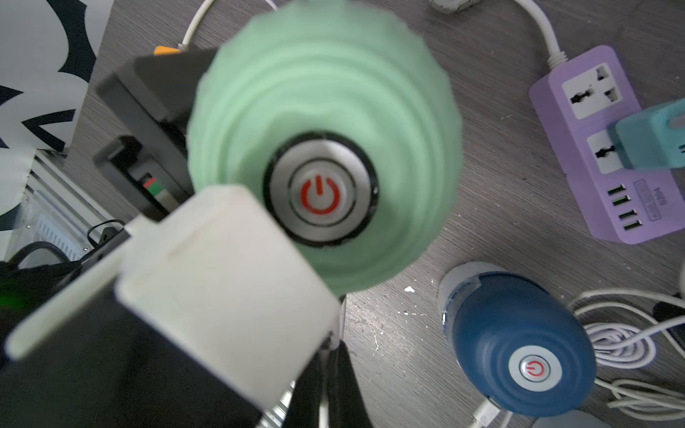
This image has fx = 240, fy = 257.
The estimated distance from the purple power strip located at 600,148 to the dome located at 326,111 is 279 millimetres.
The purple power strip located at 600,148 sits 204 millimetres from the camera.
Between point 537,77 and point 484,81, the distance is 46 millimetres.
The estimated depth of the dome located at 326,111 from the camera is 52 millimetres.
Seen from the camera, point 537,77 lies at a depth of 238 millimetres.
As the crow flies, point 321,386 to point 158,41 is 476 millimetres.
Seen from the camera, point 484,81 lies at a depth of 249 millimetres.
From the look of it, point 158,41 is 355 millimetres from the camera.
